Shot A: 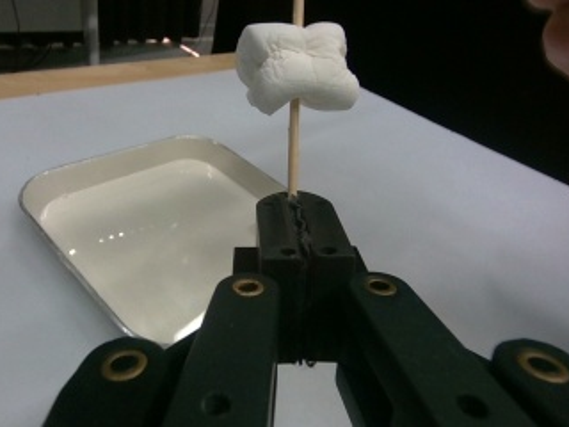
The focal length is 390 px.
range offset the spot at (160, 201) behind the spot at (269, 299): 18.8 centimetres.
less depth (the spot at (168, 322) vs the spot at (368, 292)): The spot at (368, 292).
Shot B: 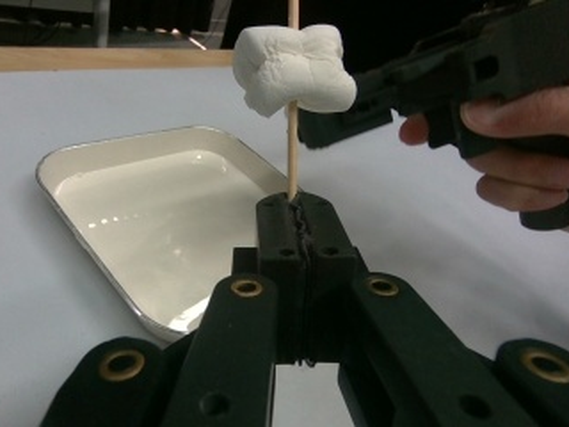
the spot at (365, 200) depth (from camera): 34.1 centimetres.
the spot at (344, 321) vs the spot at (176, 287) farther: The spot at (176, 287).
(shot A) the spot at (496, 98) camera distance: 74.8 centimetres.
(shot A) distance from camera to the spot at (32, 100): 32.1 centimetres.
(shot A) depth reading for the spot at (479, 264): 30.2 centimetres.
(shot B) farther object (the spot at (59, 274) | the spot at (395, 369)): The spot at (59, 274).
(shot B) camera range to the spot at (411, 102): 16.5 centimetres.
